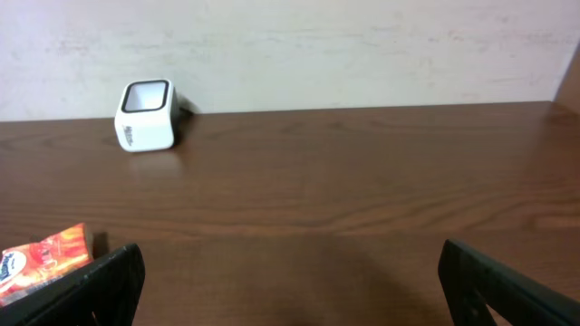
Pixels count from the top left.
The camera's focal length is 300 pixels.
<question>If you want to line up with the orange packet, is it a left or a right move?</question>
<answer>Left for the orange packet.</answer>
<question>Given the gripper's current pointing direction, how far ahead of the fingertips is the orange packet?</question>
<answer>Something like 0.131m.</answer>
